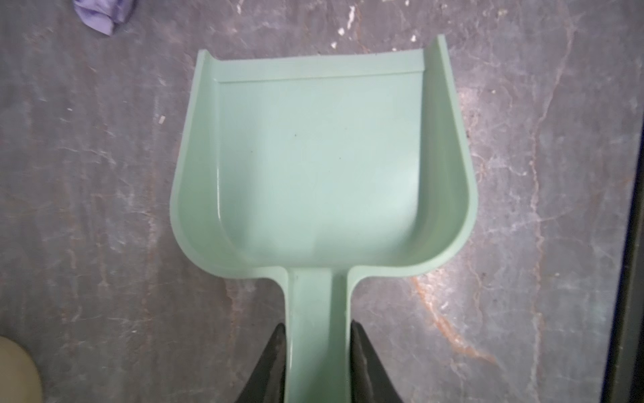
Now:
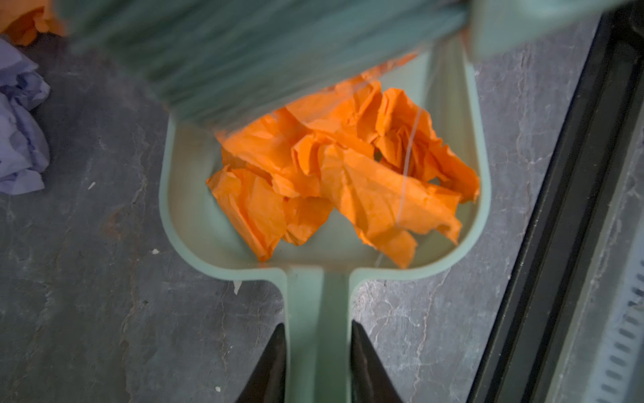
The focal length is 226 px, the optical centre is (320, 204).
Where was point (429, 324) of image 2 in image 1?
[539, 169]
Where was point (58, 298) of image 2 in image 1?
[159, 223]
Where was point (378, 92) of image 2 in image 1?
out of view
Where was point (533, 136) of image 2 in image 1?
out of view
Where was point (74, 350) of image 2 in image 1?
[180, 267]
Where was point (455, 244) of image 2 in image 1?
moved
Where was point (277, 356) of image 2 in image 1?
on the gripper
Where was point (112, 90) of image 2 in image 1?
[159, 32]
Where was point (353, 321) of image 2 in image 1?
on the gripper
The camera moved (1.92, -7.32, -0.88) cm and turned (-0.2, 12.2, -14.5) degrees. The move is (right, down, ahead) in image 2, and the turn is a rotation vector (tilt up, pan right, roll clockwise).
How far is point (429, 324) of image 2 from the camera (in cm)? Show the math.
Match in image 1: (539, 169)
Lens distortion: small, but non-square pixels can throw off triangulation
Depth: about 16.6 cm
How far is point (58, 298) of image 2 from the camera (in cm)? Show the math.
Match in image 1: (159, 223)
Lens distortion: small
With the camera's turn undone = (159, 223) rotated by (0.2, -12.2, 14.5) degrees = (73, 170)
Disparity in y = 170 - 298 = -128 px
Pixels from centre = 170 - 204 = -34 px
Depth = (focal length * move down - pixels from centre * move ahead) / disparity = (226 * (-7.32) - (-34) * (-0.88)) / (-128) = (-1654.32 - 29.92) / (-128) = -1684.24 / (-128) = 13.2 cm
